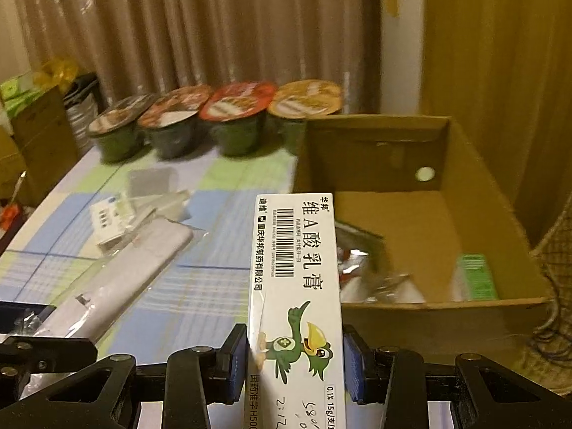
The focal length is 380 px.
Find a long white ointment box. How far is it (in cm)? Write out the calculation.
Pixel: (296, 293)
Edge pixels: (248, 315), (341, 313)
Apparent span = sqrt((341 - 248)^2 + (315 - 313)^2) = 93 px
Real span ≈ 3.1 cm
Distance from the camera = focal length * real span / apparent span = 380 * 3.1 / 93 = 12.7 cm
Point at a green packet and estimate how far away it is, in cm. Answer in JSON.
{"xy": [474, 278], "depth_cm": 34.3}
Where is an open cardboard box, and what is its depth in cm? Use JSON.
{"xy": [445, 323], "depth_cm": 25.9}
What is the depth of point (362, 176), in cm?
54.3
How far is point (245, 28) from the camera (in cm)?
140.3
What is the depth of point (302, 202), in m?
0.147
